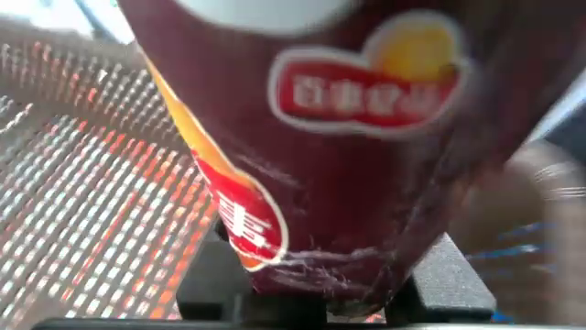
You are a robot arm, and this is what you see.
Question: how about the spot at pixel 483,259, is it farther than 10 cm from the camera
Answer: yes

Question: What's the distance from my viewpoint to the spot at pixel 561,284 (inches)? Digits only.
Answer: 5.2

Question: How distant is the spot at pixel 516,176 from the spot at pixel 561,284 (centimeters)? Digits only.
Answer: 5.7

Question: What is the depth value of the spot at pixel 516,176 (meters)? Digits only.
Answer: 0.163

